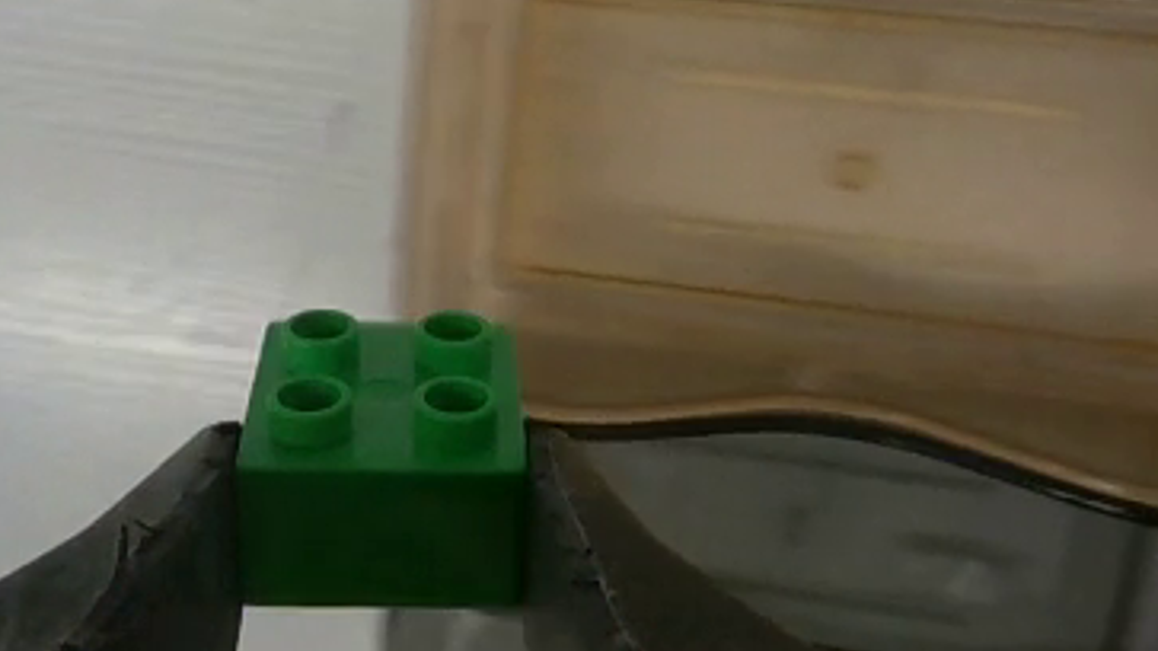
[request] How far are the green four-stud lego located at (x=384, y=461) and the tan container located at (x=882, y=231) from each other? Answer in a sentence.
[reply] The green four-stud lego located at (x=384, y=461) and the tan container located at (x=882, y=231) are 16 centimetres apart.
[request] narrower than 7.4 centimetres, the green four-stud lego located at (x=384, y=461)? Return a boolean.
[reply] true
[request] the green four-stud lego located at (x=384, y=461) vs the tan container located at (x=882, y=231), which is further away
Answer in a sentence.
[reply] Comparing the green four-stud lego located at (x=384, y=461) with the tan container located at (x=882, y=231), the object at greater depth is the tan container.
